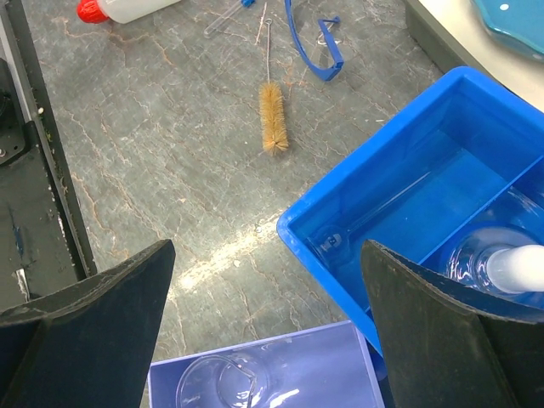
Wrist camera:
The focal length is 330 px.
- Relative to where the hand is now, is the white stopper left or right?
A: left
B: right
- B
- Camera distance of the white stopper?
A: 0.8 inches
B: 3.6 inches
C: 1.7 inches
D: 7.6 inches
- D
